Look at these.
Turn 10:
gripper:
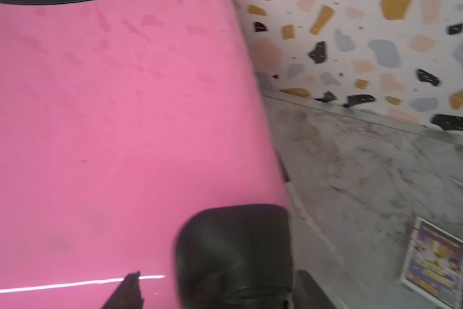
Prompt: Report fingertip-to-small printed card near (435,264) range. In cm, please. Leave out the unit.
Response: 37.0

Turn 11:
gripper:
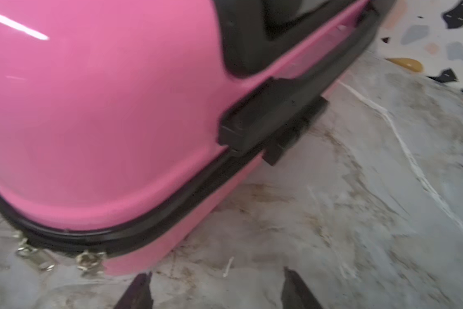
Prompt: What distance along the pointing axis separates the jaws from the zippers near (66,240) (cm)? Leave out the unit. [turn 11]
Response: 3.6

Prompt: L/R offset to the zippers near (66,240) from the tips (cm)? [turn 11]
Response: left 7.4

